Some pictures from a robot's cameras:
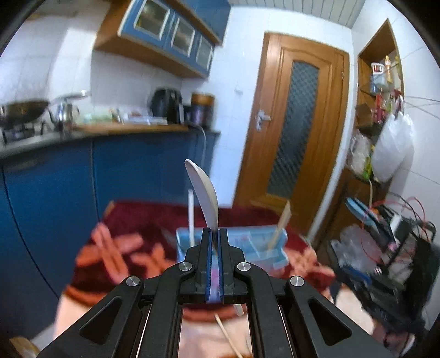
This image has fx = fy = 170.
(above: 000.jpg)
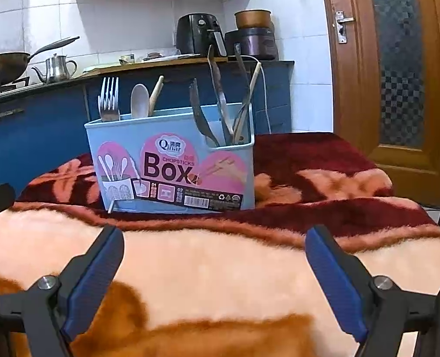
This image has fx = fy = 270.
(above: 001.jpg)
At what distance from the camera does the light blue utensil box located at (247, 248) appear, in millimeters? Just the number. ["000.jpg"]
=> 286
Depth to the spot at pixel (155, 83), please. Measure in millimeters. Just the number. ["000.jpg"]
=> 1214
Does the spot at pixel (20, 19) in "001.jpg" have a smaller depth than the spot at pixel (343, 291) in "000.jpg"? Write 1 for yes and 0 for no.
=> 0
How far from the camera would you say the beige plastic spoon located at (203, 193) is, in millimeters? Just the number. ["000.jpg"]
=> 112
